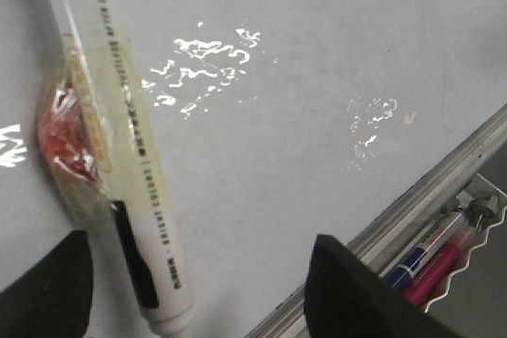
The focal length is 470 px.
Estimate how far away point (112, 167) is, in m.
0.126
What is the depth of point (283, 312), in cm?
18.0
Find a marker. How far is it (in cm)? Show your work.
Position in the image: (124, 172)
Edges: (51, 166), (154, 141)
Size in the image = √((154 − 51)² + (166 − 141)²) = 106 px
Real size ≈ 3.0 cm
Distance = focal length × real size / size in the image = 470 × 3.0 / 106 = 13.3 cm
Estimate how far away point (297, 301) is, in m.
0.185
